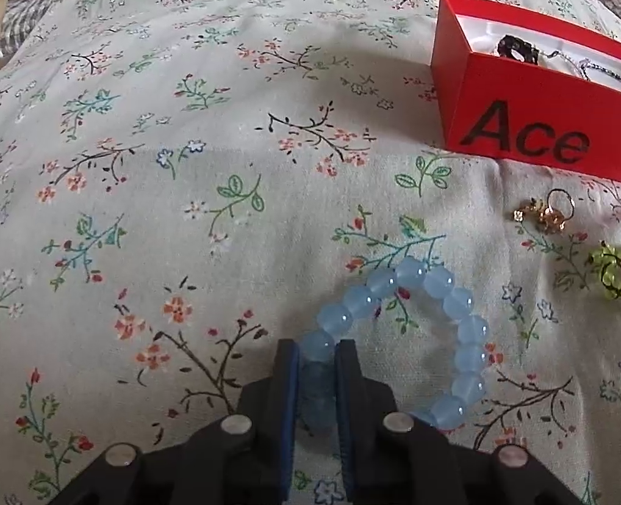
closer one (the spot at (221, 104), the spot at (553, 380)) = spot at (553, 380)
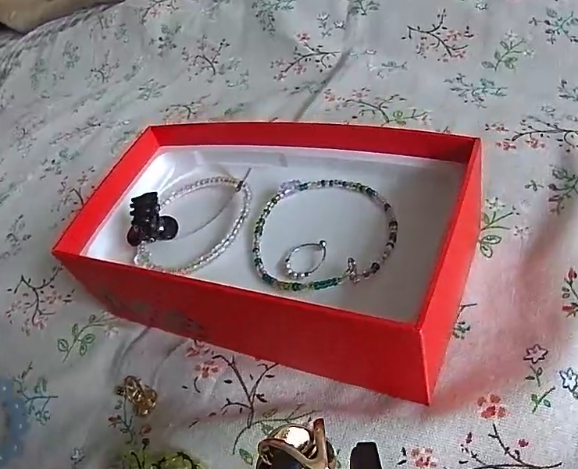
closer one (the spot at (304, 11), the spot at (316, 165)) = spot at (316, 165)
